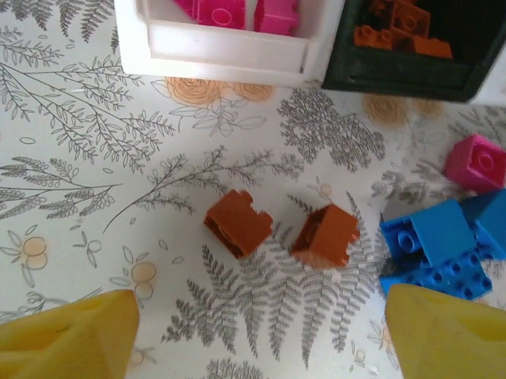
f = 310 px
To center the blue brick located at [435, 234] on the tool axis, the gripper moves 105 millimeters right and 32 millimeters down.
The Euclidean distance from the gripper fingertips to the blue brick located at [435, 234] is 139 millimeters.
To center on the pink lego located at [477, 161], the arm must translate right.
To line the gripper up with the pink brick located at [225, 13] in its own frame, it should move 22 millimeters left and 88 millimeters up.
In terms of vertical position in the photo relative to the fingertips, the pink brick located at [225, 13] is further up.
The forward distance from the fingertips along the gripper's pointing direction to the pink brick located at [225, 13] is 162 millimeters.
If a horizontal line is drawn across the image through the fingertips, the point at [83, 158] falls above it.
